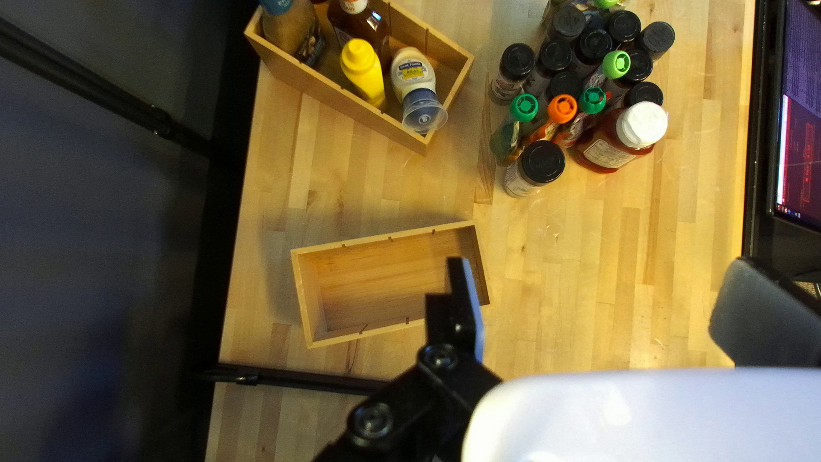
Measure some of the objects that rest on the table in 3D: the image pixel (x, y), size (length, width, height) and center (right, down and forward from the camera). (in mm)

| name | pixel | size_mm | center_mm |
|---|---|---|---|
| orange-capped sauce bottle | [562, 108] | [90, 30, 157] | [163, -119, 616] |
| ketchup bottle with white cap | [623, 136] | [65, 59, 149] | [276, -116, 619] |
| black-capped spice jar | [541, 162] | [56, 54, 126] | [163, -78, 627] |

